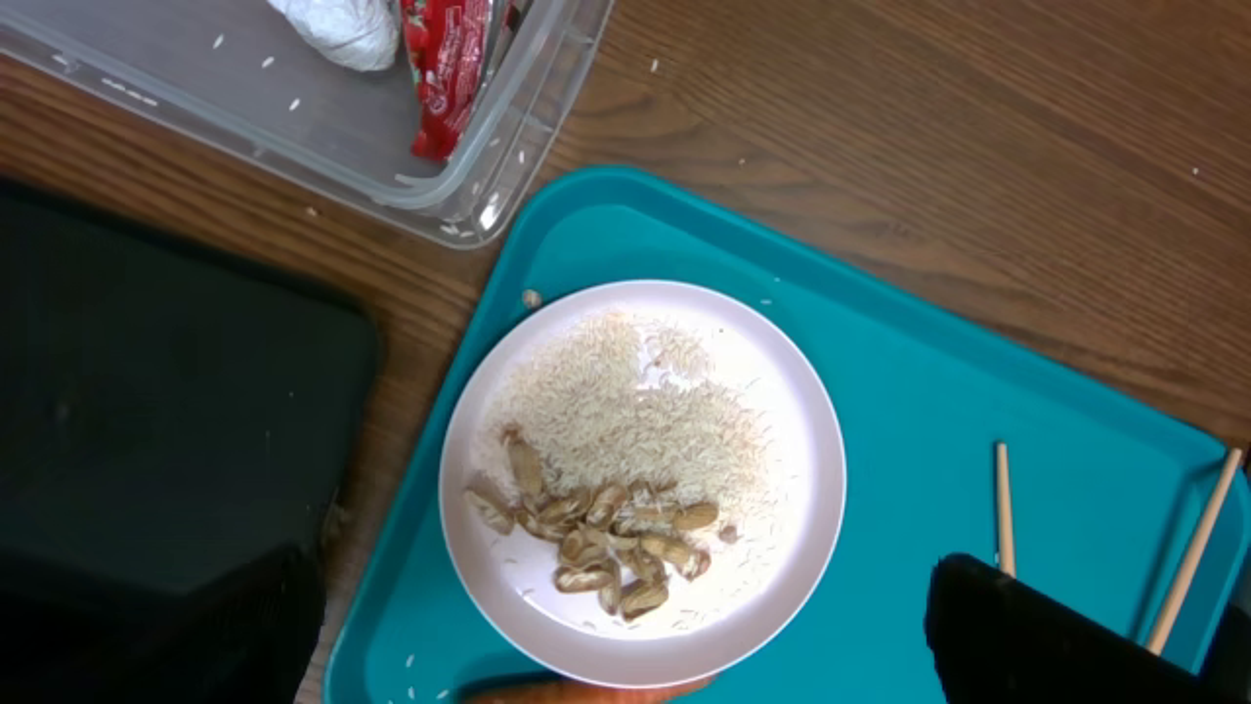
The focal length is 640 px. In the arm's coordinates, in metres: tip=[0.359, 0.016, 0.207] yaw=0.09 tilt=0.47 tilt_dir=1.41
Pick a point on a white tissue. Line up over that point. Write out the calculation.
White tissue: at (348, 30)
Going straight down, the gripper lands at: (570, 427)
Gap right in the picture ~ -0.091 m
Gap up in the picture ~ 0.162 m
Picture right, in the arm's axes = (cos(yaw), sin(yaw)) = (cos(0.09), sin(0.09)) = (0.996, 0.090)
Picture up, in the arm's axes = (-sin(yaw), cos(yaw)) = (-0.090, 0.996)
Move = gap right * picture right + gap up * picture up = -0.091 * (0.996, 0.090) + 0.162 * (-0.090, 0.996) = (-0.105, 0.153) m
Goal = tip + move = (0.359, 0.016) + (-0.105, 0.153) = (0.254, 0.169) m
Length of the move = sqrt((-0.105)**2 + 0.153**2) = 0.186 m
Lined up before moving (within 0.02 m)? 0.186 >= 0.02, so no
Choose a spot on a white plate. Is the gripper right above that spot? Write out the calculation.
White plate: at (554, 624)
Going straight down, the gripper lands at: (570, 427)
Gap right in the picture ~ -0.006 m
Gap up in the picture ~ -0.094 m
Picture right, in the arm's axes = (cos(yaw), sin(yaw)) = (cos(0.09), sin(0.09)) = (0.996, 0.090)
Picture up, in the arm's axes = (-sin(yaw), cos(yaw)) = (-0.090, 0.996)
Move = gap right * picture right + gap up * picture up = -0.006 * (0.996, 0.090) + (-0.094) * (-0.090, 0.996) = (0.002, -0.094) m
Goal = tip + move = (0.359, 0.016) + (0.002, -0.094) = (0.361, -0.078) m
Length of the move = sqrt(0.002**2 + (-0.094)**2) = 0.094 m
Lined up (within 0.02 m)? 0.094 >= 0.02, so no
